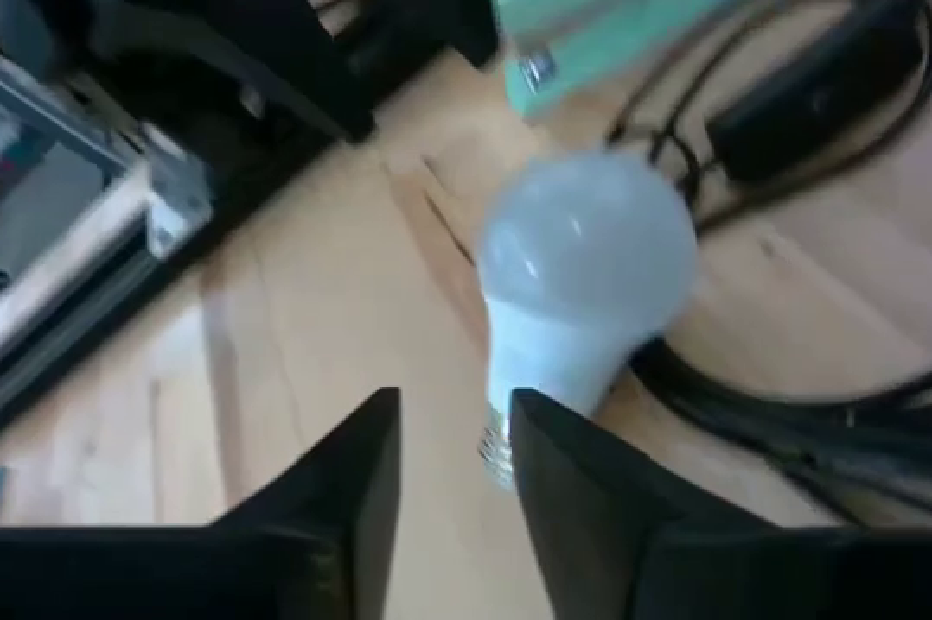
The bulb located at (587, 251) lies roughly 2 inches from the fingertips.
